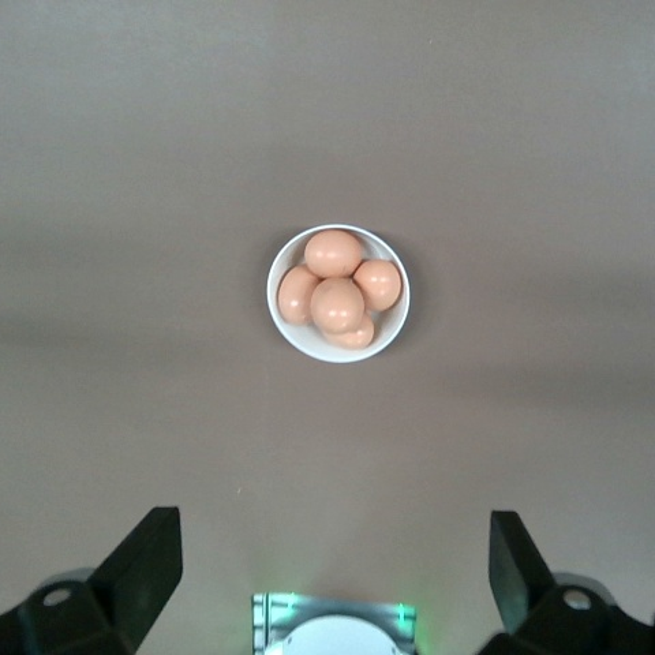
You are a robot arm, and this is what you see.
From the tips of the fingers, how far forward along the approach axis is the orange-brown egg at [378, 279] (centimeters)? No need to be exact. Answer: 28
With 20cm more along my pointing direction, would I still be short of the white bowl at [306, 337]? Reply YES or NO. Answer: YES
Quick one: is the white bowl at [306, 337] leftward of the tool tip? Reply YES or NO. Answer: YES
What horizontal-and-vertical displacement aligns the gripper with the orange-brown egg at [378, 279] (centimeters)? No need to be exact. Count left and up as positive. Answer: [-2, 7]
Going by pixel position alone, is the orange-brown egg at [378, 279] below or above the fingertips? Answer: above
